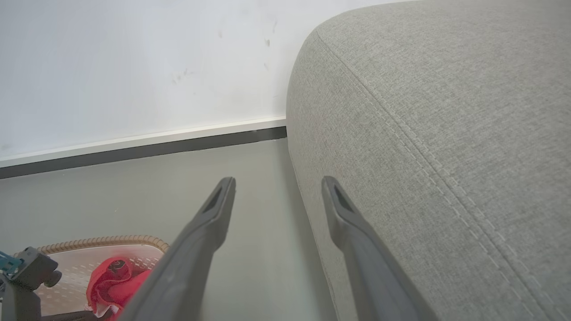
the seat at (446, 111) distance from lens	133 millimeters
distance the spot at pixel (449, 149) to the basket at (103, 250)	392 millimeters
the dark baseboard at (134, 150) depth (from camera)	550 millimeters
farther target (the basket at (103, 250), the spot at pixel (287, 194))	the spot at pixel (287, 194)
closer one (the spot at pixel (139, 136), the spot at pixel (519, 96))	the spot at pixel (519, 96)
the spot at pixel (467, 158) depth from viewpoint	115 millimeters
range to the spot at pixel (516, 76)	132 millimeters
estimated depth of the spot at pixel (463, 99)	133 millimeters
